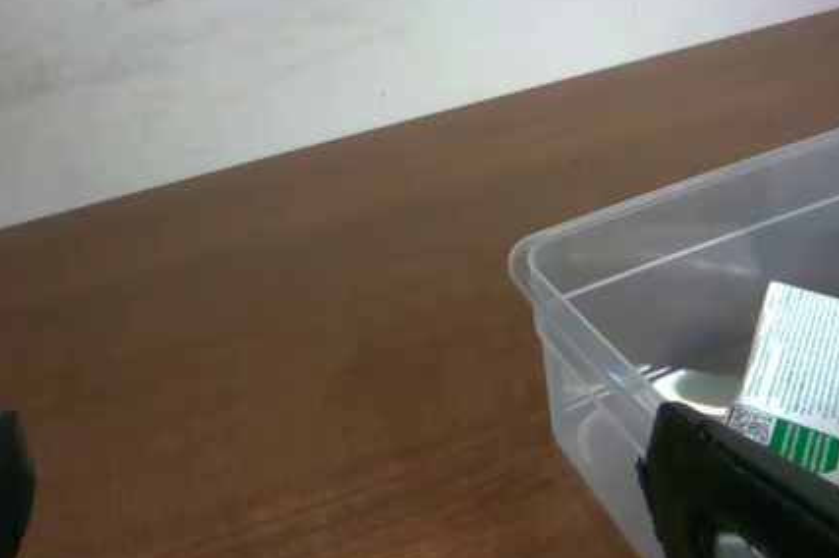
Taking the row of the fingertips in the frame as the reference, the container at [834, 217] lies above it.
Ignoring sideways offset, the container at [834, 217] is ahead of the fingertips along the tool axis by 19.8 cm.
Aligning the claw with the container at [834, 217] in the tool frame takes 23.2 cm right and 6.0 cm down.
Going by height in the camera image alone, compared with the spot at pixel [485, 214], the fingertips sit lower.
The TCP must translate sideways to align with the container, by 23.2 cm right.
